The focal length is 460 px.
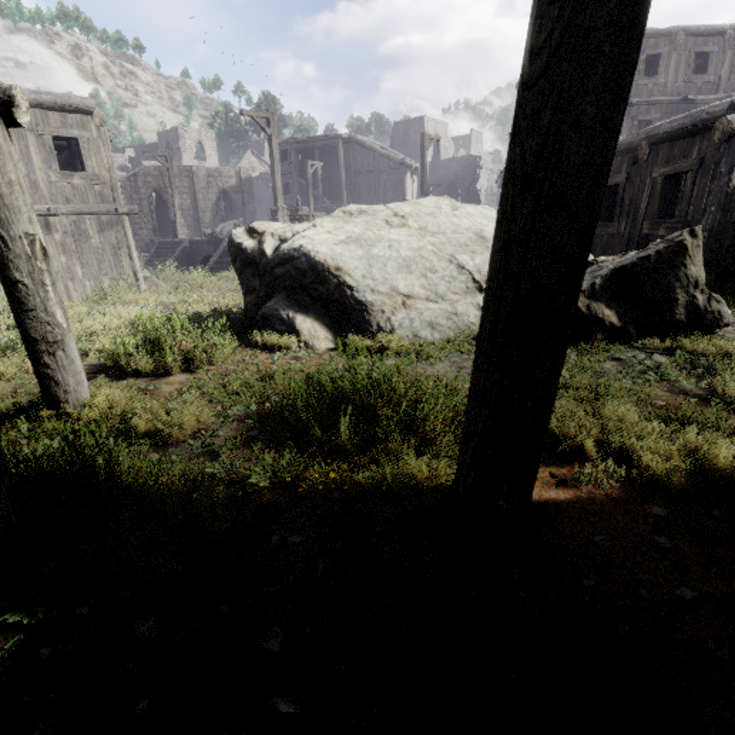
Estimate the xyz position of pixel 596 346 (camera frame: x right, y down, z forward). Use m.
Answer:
(2.92, -0.25, 6.14)

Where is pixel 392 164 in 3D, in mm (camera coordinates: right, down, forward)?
(1997, -17889, 41417)

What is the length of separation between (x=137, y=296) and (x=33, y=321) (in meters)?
9.73

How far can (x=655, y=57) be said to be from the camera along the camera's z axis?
2325cm

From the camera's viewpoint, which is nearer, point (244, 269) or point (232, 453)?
point (232, 453)

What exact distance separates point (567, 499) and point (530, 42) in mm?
2529

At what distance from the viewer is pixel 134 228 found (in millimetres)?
38356

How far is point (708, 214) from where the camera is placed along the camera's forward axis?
9351mm

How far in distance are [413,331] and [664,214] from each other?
24.5ft

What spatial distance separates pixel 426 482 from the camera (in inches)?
122

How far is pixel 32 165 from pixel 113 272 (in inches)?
134

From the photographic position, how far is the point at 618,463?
345 cm

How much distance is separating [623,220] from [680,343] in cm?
713

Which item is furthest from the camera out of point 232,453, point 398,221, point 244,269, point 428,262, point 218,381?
point 398,221

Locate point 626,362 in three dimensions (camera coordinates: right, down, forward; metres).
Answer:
(3.13, -0.04, 5.84)

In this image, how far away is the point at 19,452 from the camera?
386cm

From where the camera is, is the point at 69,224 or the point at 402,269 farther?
the point at 69,224

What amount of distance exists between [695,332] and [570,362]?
206cm

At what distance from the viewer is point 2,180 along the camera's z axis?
367 centimetres

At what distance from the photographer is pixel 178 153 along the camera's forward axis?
2508 inches

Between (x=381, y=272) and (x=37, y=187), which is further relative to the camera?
(x=37, y=187)

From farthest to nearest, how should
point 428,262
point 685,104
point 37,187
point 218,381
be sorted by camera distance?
point 685,104, point 37,187, point 428,262, point 218,381

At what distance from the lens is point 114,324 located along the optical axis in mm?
8759
